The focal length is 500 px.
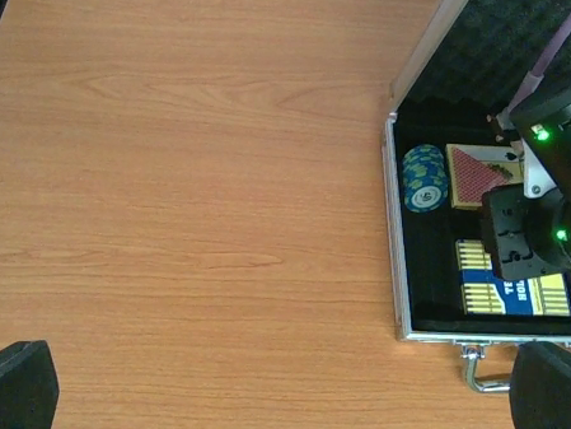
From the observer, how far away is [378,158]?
494 mm

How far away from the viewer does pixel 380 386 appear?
41.2cm

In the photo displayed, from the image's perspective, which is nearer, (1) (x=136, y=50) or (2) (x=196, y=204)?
(2) (x=196, y=204)

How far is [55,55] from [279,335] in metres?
0.372

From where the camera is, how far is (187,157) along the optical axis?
1.571ft

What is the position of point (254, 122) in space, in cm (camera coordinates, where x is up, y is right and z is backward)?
(9.3, -3.1, -49.9)

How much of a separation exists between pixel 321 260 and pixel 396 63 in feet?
0.804

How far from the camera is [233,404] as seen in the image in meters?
0.398

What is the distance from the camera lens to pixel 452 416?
1.335 ft

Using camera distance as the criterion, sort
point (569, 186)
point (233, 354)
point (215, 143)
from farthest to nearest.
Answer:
point (215, 143), point (233, 354), point (569, 186)

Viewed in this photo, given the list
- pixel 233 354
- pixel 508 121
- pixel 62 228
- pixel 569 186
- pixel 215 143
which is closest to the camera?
pixel 569 186

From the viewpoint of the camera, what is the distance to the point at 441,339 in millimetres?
404

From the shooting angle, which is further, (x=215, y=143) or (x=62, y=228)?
(x=215, y=143)

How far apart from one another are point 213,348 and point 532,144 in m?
0.283

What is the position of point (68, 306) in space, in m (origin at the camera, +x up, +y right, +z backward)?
(-0.077, -0.183, -0.418)

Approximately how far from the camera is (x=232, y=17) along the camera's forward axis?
55.2 centimetres

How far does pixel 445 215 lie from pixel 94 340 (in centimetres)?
32.4

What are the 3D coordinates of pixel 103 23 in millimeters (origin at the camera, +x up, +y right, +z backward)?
(211, -201, -536)

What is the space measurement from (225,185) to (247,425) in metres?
0.209

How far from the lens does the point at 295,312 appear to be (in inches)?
16.91

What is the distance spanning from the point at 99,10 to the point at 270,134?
0.811ft

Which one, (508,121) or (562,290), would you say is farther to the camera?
(562,290)

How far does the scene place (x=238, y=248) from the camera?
44.8cm
